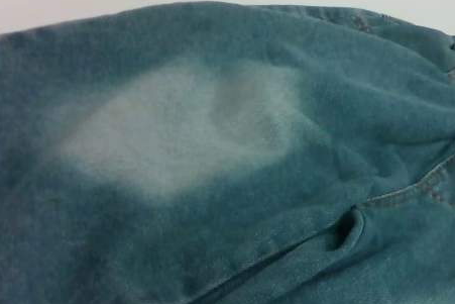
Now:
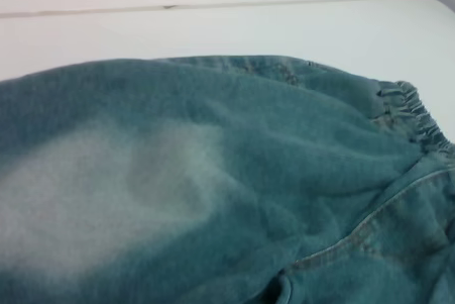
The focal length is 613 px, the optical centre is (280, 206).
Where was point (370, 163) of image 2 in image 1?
[442, 113]
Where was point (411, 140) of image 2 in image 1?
out of view
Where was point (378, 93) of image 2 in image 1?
[452, 46]
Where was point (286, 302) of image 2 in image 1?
[359, 232]
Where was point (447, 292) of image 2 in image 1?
out of view
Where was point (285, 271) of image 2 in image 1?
[357, 206]
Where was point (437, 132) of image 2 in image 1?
out of view
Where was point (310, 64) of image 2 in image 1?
[383, 16]
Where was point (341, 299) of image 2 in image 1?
[409, 238]
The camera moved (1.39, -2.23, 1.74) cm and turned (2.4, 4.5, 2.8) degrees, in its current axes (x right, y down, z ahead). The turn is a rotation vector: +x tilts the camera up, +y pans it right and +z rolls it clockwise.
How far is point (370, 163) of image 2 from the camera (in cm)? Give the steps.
Match in image 1: (442, 113)
Lens distortion: small
Corrected for the turn = (442, 113) rotated by (-2.4, -4.5, -2.8) degrees = (387, 134)
Shift in y = 134 - 163 = -29 px
Pixels from centre = 134 - 206 = -72 px
Depth = (focal length * move down - pixels from centre * move ahead) / shift = (613 * (-2.23) - (-72) * 1.74) / (-29) = (-1366.99 - (-125.28)) / (-29) = -1241.71 / (-29) = 42.8 cm
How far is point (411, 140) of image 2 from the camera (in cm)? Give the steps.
Match in image 1: out of view, so can't triangulate
Depth: about 49.8 cm
